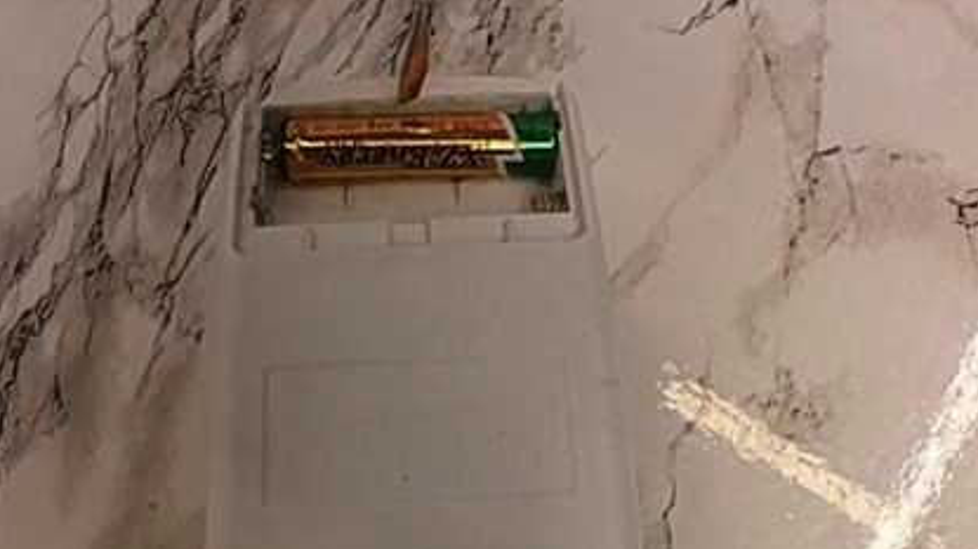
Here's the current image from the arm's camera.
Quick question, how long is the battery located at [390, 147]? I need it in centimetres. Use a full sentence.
The estimate for the length of the battery located at [390, 147] is 4.2 centimetres.
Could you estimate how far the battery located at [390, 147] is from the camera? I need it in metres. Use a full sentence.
The camera sees the battery located at [390, 147] at a depth of 0.117 metres.
